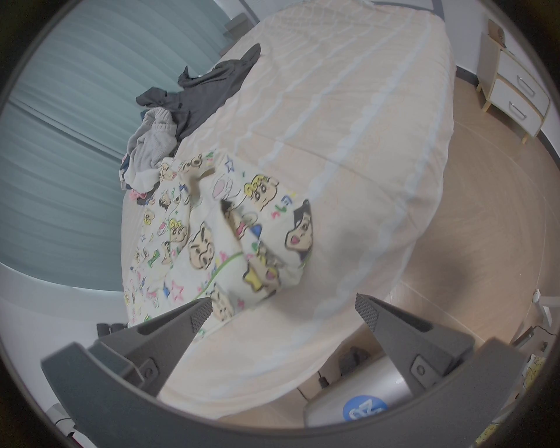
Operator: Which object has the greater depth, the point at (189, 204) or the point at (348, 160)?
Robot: The point at (189, 204).
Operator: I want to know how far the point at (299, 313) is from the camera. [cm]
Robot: 11.7 centimeters.
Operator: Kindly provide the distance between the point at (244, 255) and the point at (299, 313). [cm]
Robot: 6.8 centimeters.
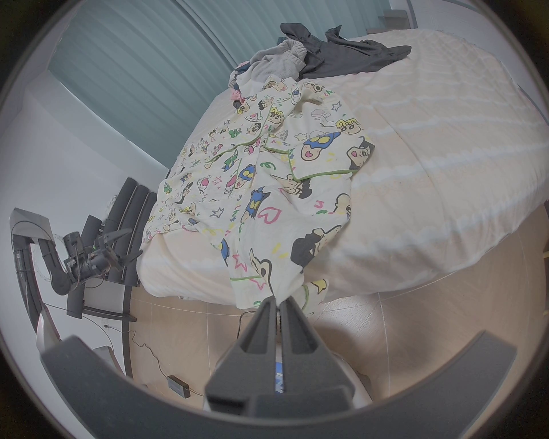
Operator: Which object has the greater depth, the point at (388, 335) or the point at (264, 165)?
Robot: The point at (388, 335).
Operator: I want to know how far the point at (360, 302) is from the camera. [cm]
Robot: 42.4 centimeters.
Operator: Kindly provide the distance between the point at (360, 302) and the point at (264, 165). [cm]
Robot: 52.6 centimeters.
